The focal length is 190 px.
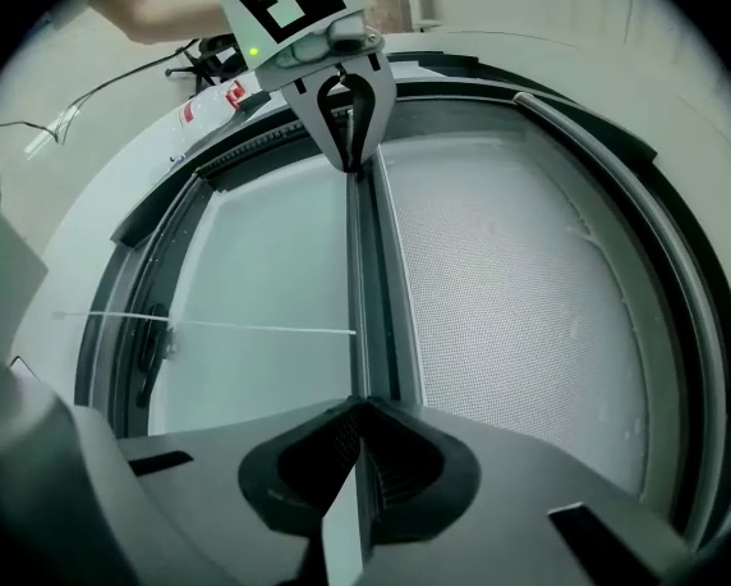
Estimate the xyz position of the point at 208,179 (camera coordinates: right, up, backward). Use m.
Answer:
(-0.392, 0.291, -0.369)

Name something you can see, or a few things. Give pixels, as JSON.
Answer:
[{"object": "bar", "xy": [362, 294]}]

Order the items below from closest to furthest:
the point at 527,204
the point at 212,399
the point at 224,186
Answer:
the point at 212,399 → the point at 527,204 → the point at 224,186

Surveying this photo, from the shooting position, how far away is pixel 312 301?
0.223 metres

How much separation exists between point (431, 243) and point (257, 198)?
35.8 cm

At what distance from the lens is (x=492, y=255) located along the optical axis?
0.678ft

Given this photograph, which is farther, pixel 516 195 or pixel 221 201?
pixel 221 201

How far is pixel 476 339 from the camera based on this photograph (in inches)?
6.61

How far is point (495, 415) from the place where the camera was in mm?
142

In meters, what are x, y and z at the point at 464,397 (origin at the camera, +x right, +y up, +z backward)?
(0.091, -0.095, -0.152)

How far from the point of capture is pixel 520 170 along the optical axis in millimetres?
262

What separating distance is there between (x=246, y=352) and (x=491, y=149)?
548mm

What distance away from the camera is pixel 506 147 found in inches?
11.61

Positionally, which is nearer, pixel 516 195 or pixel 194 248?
pixel 516 195

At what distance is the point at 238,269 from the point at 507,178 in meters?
0.469

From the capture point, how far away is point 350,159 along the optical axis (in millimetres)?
174

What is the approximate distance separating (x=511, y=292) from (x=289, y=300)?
10.16 inches

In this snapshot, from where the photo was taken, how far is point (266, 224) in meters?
0.305
